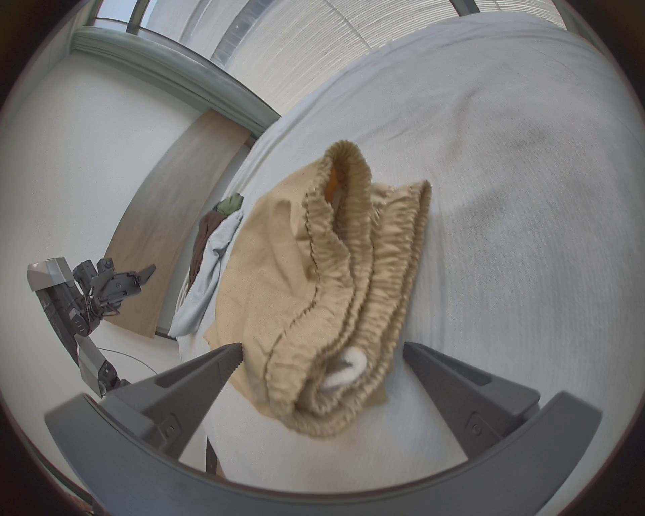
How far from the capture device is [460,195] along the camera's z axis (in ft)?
0.290

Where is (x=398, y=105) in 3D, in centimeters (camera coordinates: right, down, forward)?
(9.7, -19.4, 16.5)

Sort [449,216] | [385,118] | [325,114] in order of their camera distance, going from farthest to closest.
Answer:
[325,114]
[385,118]
[449,216]

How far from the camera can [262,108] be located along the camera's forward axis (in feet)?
3.071

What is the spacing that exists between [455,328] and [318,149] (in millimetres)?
297

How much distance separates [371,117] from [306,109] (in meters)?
0.432

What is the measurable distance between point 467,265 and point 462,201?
0.042 meters

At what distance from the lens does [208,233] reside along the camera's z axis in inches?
19.59

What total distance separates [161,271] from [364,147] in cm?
104.8

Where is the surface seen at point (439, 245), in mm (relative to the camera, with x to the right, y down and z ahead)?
(69, -7, 90)

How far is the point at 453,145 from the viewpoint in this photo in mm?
99

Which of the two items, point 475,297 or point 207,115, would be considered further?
point 207,115

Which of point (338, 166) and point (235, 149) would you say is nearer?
point (338, 166)

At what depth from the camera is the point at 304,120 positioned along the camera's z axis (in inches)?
17.18

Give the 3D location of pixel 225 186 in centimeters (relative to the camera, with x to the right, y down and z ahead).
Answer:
(-63.3, -47.3, 100.8)

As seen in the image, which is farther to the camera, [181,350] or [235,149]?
[235,149]

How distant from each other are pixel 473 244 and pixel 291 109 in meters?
1.204

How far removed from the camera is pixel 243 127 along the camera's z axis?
42.29 inches

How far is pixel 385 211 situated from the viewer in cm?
9.6

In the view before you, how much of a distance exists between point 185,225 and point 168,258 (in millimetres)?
200

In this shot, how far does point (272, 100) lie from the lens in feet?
3.028

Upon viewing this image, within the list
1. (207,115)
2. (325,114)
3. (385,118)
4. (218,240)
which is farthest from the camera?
(207,115)

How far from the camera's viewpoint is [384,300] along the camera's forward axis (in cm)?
8.6
